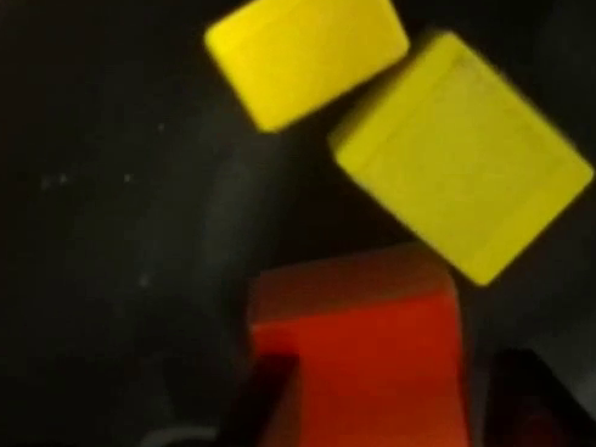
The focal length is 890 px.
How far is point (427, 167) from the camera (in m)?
0.143
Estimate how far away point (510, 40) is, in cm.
16.1
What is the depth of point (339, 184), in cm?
17.1
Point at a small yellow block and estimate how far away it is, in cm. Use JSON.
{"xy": [309, 34], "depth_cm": 13.5}
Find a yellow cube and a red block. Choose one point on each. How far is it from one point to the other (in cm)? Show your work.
Yellow cube: at (466, 165), depth ~ 14.4 cm
Red block: at (369, 364), depth ~ 15.3 cm
Difference in the image plane ~ 3.6 cm
Depth difference = 15.3 - 14.4 = 0.9 cm
Total distance = sqrt(difference in the image plane**2 + depth difference**2) = sqrt(3.6**2 + 0.9**2) = 3.7 cm
